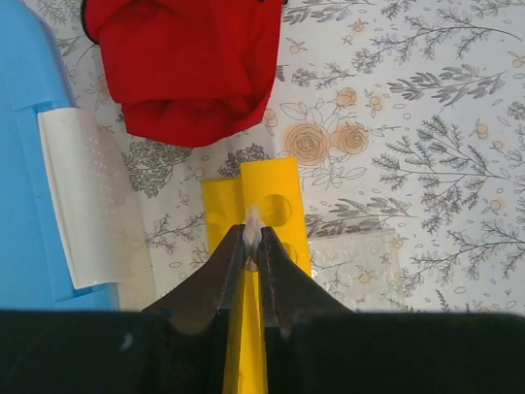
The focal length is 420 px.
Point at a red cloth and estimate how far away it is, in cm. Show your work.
Position in the image: (183, 30)
Opposite edges: (100, 45), (278, 45)
Apparent span = 278 - 100 = 178 px
Physical span ~ 14.9 cm
Distance = focal length * physical span / apparent span = 420 * 14.9 / 178 = 35.2 cm
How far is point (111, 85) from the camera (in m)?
0.35
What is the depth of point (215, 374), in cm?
5.1
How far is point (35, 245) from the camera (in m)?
0.18
